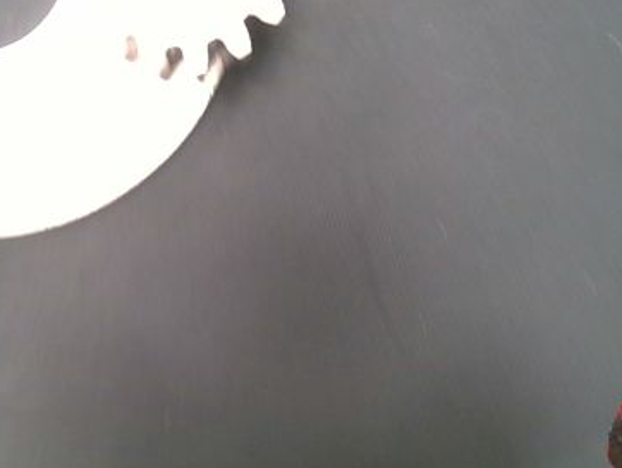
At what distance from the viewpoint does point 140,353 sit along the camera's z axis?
0.17 m

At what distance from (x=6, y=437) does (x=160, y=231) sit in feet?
0.23

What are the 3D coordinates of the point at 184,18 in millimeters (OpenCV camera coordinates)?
(-32, -54, 164)

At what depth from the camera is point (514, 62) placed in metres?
0.19

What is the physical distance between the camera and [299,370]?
18.2cm

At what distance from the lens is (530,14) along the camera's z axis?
0.19 m

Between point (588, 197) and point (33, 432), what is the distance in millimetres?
169

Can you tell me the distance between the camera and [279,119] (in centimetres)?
17.8

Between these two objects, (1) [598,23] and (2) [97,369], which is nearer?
(2) [97,369]

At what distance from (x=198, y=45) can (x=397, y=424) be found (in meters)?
0.12

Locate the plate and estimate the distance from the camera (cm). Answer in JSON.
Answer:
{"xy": [57, 148], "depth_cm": 16.8}

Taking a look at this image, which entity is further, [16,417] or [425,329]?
[425,329]

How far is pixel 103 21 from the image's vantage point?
16.7cm

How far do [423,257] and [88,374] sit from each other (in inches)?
3.85

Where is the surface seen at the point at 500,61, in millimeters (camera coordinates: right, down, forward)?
(52, -48, 191)

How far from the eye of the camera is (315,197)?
18.2cm

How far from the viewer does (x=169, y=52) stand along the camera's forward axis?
0.17m

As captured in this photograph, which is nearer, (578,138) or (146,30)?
(146,30)
